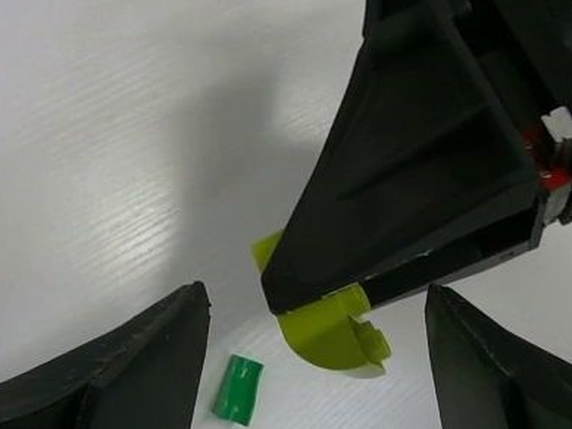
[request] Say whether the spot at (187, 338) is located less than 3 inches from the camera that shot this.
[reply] No
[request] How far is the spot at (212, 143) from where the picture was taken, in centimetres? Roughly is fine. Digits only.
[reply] 32
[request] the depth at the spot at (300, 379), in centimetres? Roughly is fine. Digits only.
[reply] 32
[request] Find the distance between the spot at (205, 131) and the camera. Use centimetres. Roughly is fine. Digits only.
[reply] 32
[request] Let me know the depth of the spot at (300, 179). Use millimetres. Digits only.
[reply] 333
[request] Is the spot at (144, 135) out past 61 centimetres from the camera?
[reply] No
